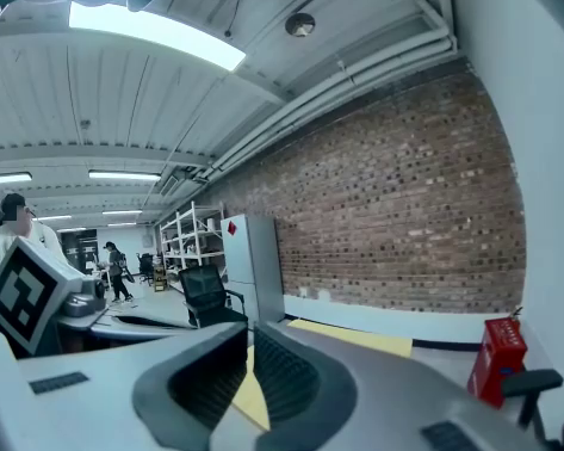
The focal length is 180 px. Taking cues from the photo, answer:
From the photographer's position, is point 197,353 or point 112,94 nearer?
point 197,353

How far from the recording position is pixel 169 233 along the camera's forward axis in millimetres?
4241

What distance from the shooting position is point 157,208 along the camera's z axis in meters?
4.051

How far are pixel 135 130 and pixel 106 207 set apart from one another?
10.416 ft

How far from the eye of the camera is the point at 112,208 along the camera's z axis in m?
3.483

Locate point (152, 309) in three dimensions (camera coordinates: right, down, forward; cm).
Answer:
(-257.6, 171.7, 285.0)

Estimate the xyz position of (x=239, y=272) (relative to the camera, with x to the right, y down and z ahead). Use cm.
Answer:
(-52.4, 58.8, 215.1)

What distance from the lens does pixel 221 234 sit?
3.106m

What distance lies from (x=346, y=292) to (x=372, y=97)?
6.770ft

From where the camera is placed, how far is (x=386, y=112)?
1530mm

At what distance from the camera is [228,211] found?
324.7 centimetres

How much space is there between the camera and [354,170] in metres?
1.804

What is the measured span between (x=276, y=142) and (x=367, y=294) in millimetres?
2195

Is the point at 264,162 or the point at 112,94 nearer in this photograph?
the point at 112,94

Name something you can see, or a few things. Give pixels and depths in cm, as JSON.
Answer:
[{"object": "table", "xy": [351, 337], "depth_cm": 71.0}]

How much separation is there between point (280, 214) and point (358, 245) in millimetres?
1075

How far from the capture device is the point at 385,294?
1.653 meters
